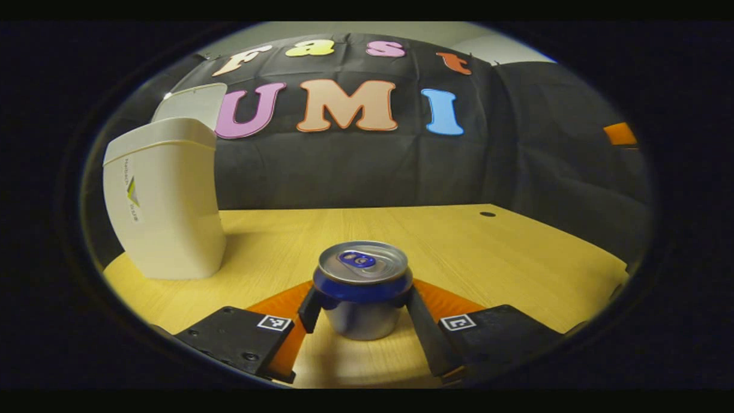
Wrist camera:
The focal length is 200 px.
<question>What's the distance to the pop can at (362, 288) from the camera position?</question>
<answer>roughly 10.1 centimetres</answer>
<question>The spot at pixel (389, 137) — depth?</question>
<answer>roughly 60.4 centimetres</answer>
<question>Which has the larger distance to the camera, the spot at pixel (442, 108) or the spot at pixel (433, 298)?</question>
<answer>the spot at pixel (442, 108)</answer>
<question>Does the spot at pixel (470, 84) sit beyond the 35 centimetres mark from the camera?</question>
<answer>yes</answer>
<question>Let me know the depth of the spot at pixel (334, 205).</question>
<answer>roughly 68.3 centimetres</answer>
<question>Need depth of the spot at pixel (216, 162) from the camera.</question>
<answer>roughly 54.2 centimetres</answer>
